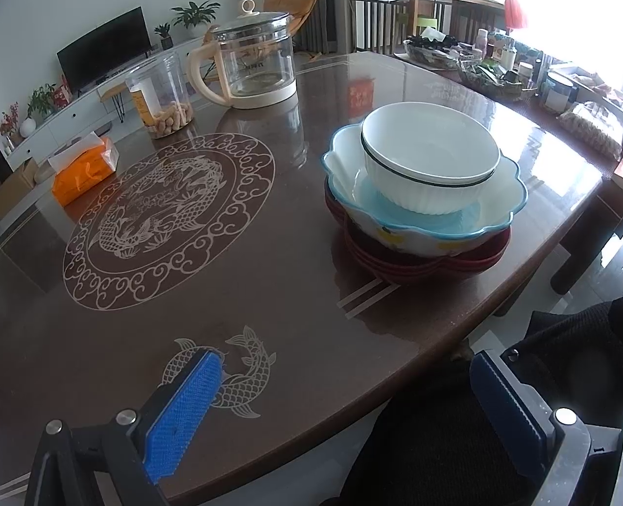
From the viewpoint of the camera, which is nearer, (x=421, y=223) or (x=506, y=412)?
(x=506, y=412)

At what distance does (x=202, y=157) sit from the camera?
446mm

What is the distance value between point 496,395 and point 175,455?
0.346 ft

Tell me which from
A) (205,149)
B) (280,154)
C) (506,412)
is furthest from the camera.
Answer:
(205,149)

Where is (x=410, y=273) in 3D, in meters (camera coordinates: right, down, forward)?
(0.076, 0.016, 0.224)

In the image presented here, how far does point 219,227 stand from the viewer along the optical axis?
340 mm

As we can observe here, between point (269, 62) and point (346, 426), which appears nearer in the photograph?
point (346, 426)

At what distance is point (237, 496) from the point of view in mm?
588

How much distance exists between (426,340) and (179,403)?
0.205 m

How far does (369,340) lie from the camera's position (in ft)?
0.780

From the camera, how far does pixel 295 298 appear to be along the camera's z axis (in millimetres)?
270

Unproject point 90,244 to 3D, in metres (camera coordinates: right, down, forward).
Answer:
(-0.333, -0.016, 0.363)

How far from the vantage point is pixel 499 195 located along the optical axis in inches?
8.52

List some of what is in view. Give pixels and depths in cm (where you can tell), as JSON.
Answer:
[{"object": "white ribbed bowl", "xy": [431, 160], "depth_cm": 23.9}, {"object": "glass kettle", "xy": [254, 62]}, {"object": "brown table", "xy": [252, 272], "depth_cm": 29.4}, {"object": "orange tissue pack", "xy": [85, 170]}, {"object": "scalloped blue-rimmed bowl", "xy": [497, 204], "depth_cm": 21.2}]

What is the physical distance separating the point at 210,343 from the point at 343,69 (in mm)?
684

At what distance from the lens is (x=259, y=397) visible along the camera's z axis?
21.9 cm

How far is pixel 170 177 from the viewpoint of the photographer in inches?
16.74

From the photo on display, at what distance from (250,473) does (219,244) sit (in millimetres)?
232
